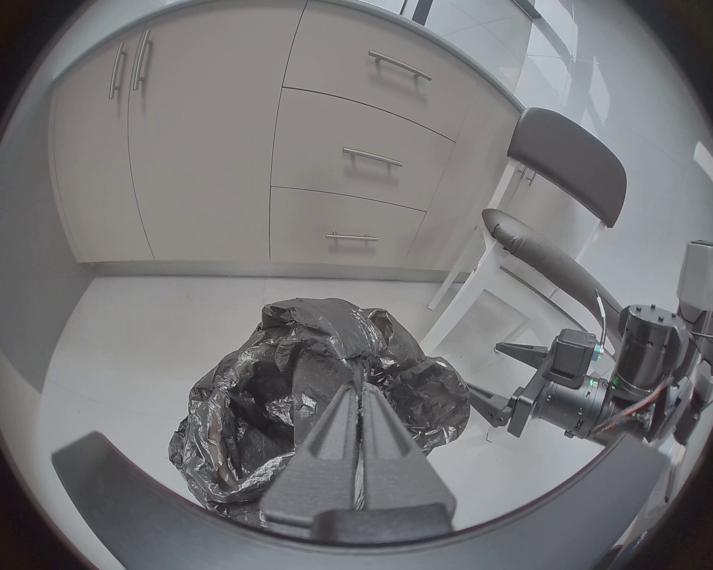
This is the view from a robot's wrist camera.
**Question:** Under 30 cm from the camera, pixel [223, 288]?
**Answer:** No.

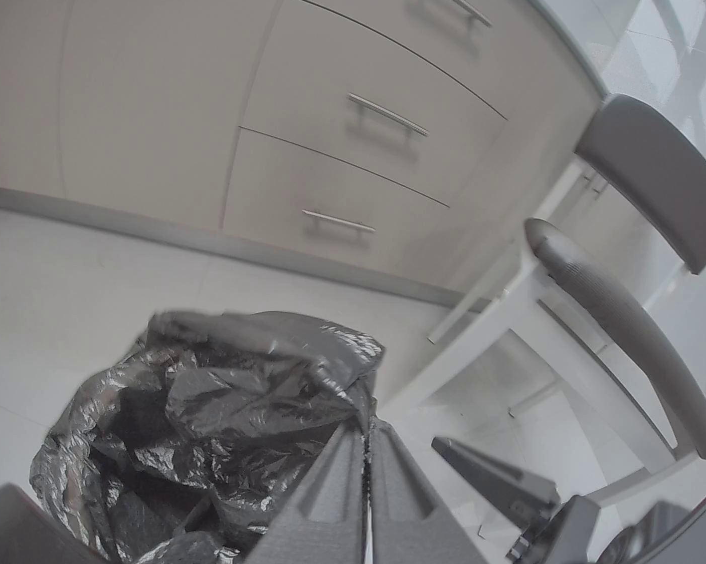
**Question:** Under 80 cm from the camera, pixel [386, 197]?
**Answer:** Yes.

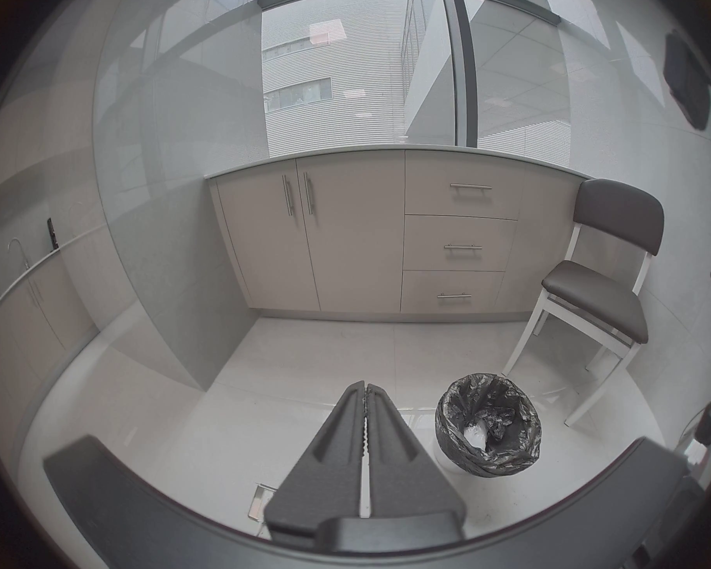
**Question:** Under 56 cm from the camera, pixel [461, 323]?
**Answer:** No.

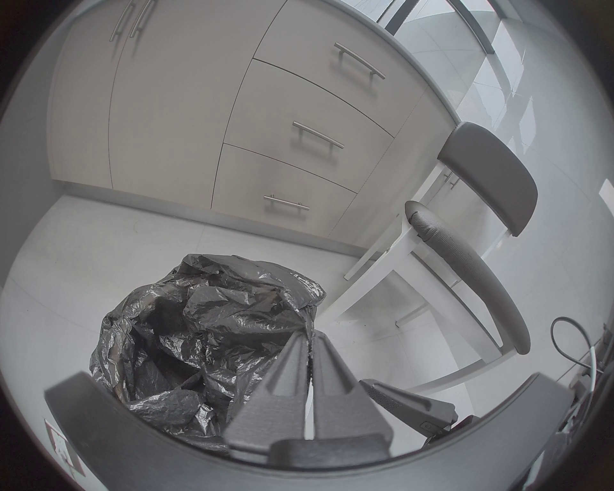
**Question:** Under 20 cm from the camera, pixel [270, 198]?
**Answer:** No.

